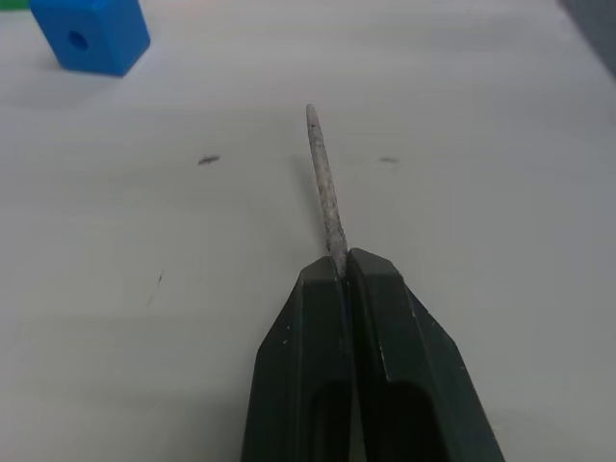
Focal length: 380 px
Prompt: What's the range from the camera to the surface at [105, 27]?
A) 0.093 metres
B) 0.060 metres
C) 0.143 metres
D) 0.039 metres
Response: C)

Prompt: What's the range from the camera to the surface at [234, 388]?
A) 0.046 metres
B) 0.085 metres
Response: B)

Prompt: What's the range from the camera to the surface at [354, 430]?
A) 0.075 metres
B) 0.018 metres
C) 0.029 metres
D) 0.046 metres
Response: A)

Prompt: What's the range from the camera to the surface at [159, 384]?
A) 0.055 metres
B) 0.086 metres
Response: B)

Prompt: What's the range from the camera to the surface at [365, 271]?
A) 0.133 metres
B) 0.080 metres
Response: B)

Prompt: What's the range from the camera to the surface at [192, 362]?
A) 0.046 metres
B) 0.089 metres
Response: B)

